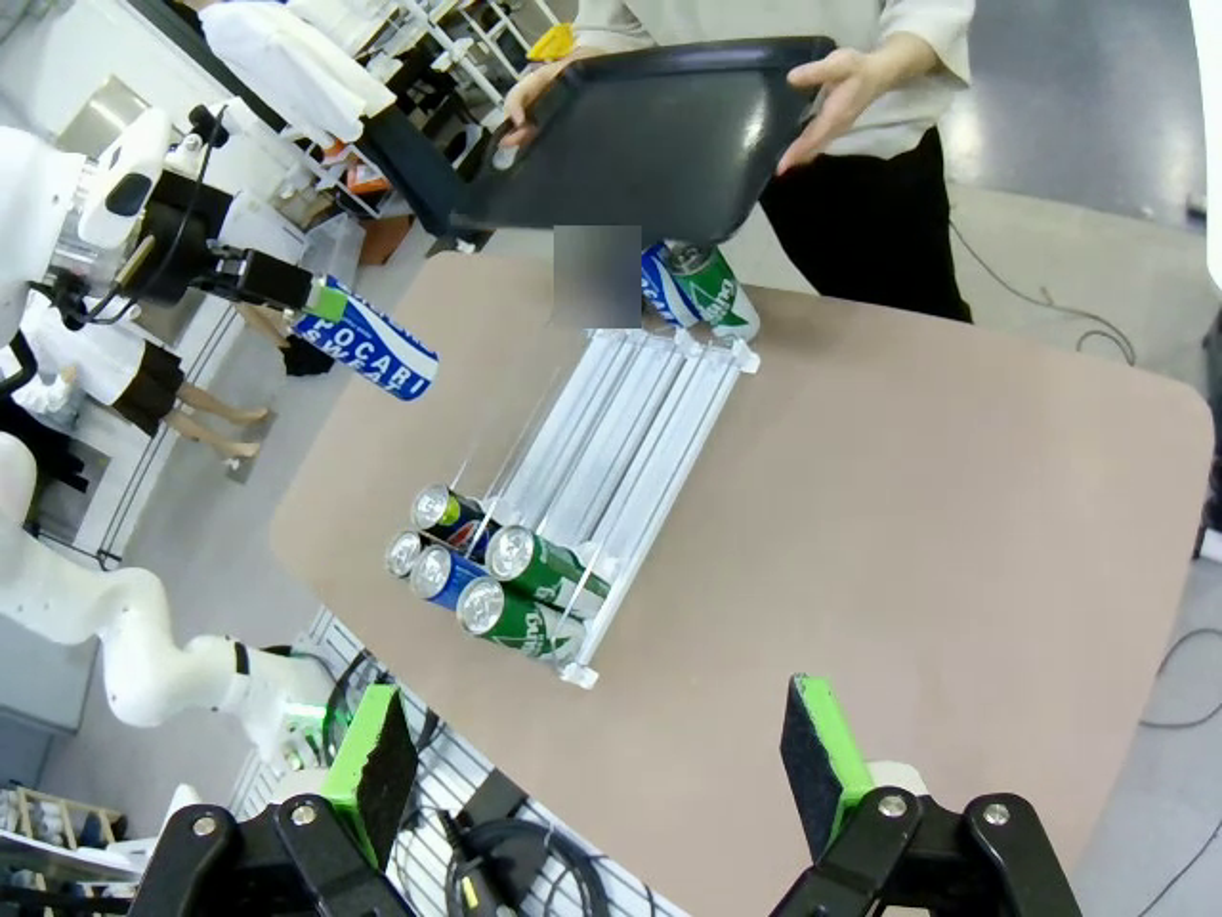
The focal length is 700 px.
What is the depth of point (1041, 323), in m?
1.44
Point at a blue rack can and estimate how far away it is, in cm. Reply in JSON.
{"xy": [337, 323], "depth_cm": 46.4}
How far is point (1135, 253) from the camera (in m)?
1.35
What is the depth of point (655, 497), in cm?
70.1
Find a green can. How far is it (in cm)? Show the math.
Position in the image: (499, 616)
Edge pixels: (507, 646), (531, 600)
Apparent size = sqrt((531 - 507)^2 + (646 - 600)^2) = 52 px
True size: about 4.6 cm
Distance from the camera = focal length * true size / apparent size = 700 * 4.6 / 52 = 61.9 cm
